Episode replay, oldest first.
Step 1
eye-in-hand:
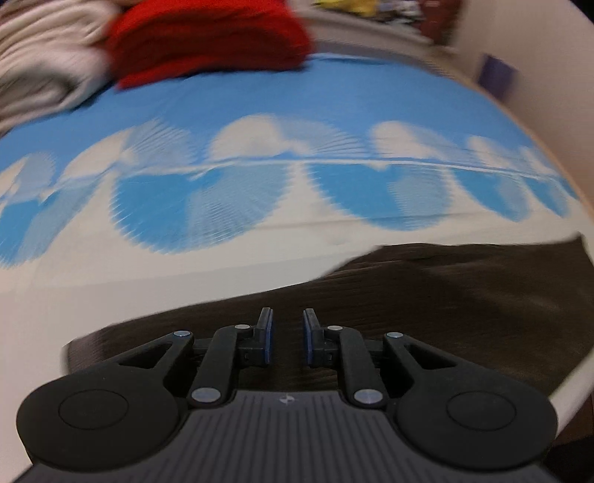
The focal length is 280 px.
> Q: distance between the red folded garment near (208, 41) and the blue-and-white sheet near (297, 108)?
about 324 mm
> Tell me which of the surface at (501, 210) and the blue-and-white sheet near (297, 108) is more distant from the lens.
the blue-and-white sheet near (297, 108)
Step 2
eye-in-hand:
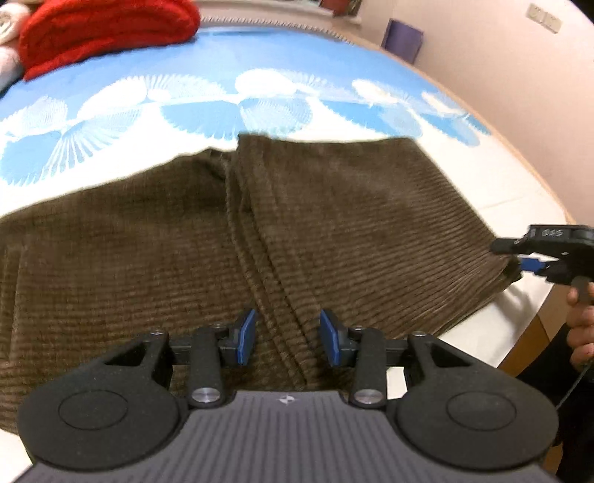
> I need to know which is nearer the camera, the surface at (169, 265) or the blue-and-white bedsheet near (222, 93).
the surface at (169, 265)
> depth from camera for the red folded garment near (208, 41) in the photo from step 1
about 552 mm
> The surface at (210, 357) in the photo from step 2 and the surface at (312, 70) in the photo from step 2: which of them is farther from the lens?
the surface at (312, 70) in the photo from step 2
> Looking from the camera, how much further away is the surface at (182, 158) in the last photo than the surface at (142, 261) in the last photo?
about 62 mm
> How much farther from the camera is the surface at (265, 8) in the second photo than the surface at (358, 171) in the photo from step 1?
567 mm
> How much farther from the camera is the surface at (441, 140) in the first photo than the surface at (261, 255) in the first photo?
about 244 mm
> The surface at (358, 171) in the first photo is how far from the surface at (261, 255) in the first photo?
about 226 mm
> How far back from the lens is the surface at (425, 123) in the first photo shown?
about 600 mm
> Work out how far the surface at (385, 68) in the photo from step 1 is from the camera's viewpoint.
about 851 mm
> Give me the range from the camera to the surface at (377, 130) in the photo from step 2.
about 449 mm
